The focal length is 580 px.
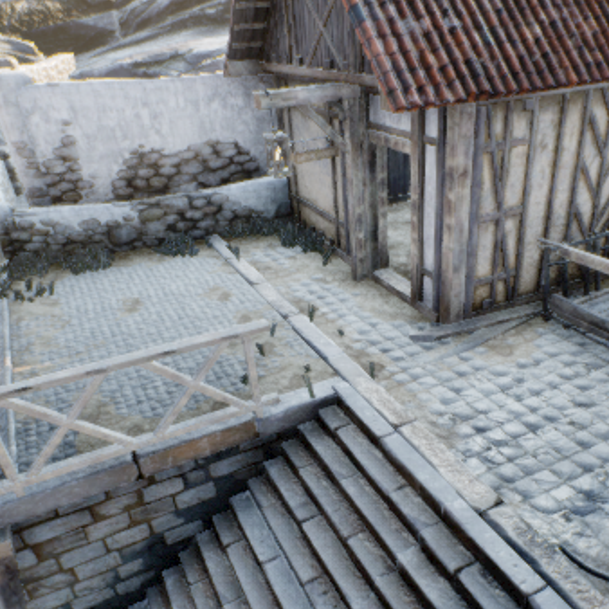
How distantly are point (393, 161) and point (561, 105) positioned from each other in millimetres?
6040

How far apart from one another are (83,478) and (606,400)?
572cm

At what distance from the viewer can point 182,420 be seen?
262 inches

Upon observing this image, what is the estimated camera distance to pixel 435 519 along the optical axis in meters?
5.09

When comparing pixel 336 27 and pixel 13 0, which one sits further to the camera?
pixel 13 0

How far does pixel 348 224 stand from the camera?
33.3 ft

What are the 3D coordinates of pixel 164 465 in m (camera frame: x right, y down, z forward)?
(-1.51, 1.79, 6.25)

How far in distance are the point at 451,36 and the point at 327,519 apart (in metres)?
5.64

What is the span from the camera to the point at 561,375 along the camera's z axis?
6.73 meters

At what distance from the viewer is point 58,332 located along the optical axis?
9.05 metres

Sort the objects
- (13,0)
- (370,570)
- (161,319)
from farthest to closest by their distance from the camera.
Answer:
(13,0) > (161,319) > (370,570)

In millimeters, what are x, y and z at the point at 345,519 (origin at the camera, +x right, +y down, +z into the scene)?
(427, 2240, 5694)

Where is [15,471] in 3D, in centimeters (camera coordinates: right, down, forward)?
(-278, 165, 564)

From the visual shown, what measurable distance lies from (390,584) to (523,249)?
5.11 m

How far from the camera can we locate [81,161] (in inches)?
465

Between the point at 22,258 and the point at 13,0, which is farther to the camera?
the point at 13,0

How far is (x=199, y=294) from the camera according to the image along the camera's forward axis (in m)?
9.88

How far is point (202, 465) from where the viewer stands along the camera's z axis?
6.58 metres

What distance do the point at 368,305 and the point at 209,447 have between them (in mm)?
3627

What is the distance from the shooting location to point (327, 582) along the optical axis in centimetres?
544

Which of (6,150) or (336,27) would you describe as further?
(6,150)

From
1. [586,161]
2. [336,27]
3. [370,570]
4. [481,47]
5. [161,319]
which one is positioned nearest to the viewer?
[370,570]

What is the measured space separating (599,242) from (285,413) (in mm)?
5088
